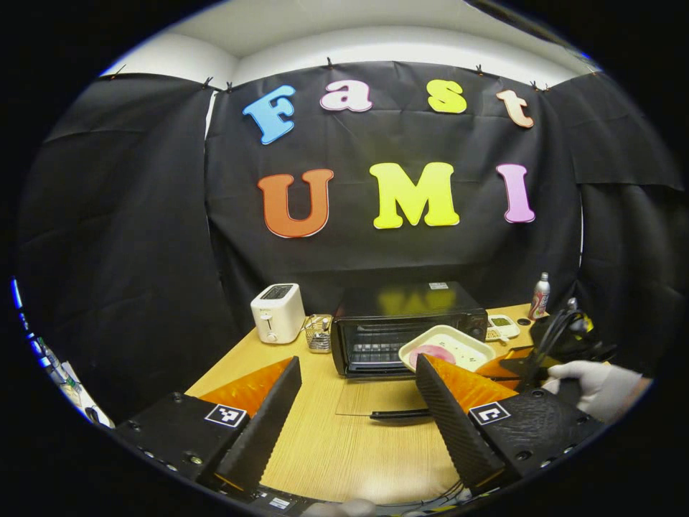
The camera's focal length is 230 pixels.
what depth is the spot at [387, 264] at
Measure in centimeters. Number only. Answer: 80.8
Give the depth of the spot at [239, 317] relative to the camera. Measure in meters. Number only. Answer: 0.916
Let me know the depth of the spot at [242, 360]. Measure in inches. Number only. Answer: 20.8
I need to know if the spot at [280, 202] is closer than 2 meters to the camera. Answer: Yes
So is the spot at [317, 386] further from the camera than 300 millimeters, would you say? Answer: Yes
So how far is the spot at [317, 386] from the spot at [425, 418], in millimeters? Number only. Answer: 246
